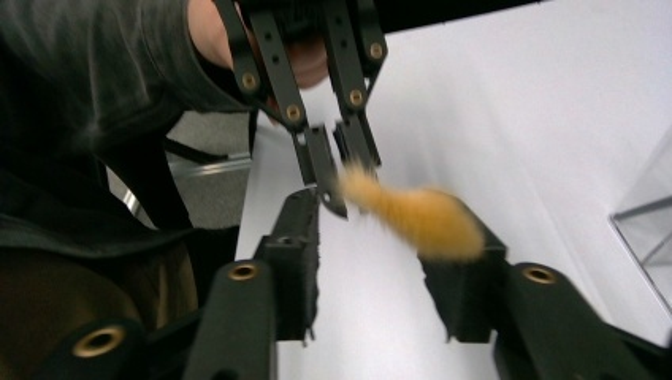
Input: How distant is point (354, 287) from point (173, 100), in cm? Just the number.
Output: 20.8
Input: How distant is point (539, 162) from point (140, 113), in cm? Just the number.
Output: 34.1
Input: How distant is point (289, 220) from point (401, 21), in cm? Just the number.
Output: 51.4
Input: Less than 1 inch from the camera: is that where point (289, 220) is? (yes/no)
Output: No.
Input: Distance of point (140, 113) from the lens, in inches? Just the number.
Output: 11.2
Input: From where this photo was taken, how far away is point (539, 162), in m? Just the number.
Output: 0.296
